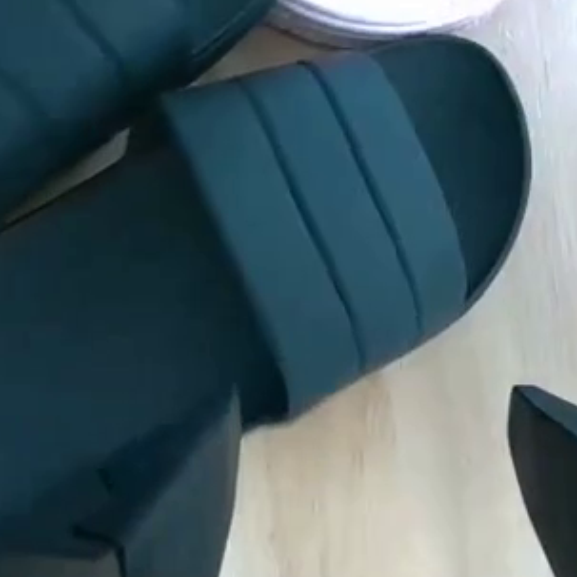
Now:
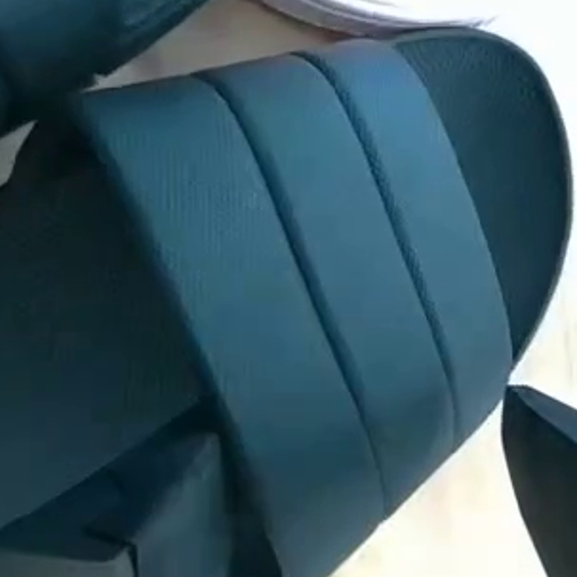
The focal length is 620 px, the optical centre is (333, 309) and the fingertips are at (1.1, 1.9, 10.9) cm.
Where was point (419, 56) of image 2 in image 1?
[391, 61]
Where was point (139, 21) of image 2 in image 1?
[201, 50]
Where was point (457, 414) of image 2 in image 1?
[419, 316]
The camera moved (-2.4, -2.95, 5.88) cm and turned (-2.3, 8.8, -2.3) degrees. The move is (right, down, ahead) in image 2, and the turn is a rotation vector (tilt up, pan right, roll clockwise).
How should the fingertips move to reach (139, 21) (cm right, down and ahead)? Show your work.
Same point in image 1: (201, 50)
Lens distortion: too large to triangulate
Depth by eye ≈ 10.0 cm
Right of the camera = (x − centre x) × depth / focal length = (139 − 333) × 10.0 / 620 = -3.1 cm
Down from the camera = (y − centre y) × depth / focal length = (21 − 309) × 10.0 / 620 = -4.6 cm
Offset = (right, down, depth) − fingertips = (-3.1, -4.6, 10.0) − (1.1, 1.9, 10.9) = (-4.2, -6.5, -0.9) cm
If I closed now, would that point be between the fingertips? no
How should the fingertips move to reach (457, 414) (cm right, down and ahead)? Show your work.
Same point in image 1: (419, 316)
Lens distortion: small
Corrected for the turn = (419, 316) rotated by (2.3, -8.8, 2.3) degrees = (323, 293)
Disparity in x = 323 − 457 = -134 px
Pixels from centre = 323 − 333 = -10 px
Depth = (focal length × move right − pixels from centre × move ahead) / disparity = (620 × (-2.4) − (-10) × 5.88) / (-134) = (-1488 − (-58.8)) / (-134) = -1429.2 / (-134) = 10.7 cm
Right of the camera = (x − centre x) × depth / focal length = (457 − 333) × 10.7 / 620 = 2.1 cm
Down from the camera = (y − centre y) × depth / focal length = (414 − 309) × 10.7 / 620 = 1.8 cm
Offset = (right, down, depth) − fingertips = (2.1, 1.8, 10.7) − (1.1, 1.9, 10.9) = (1.0, -0.1, -0.2) cm
If I closed now, would that point be between the fingertips? yes
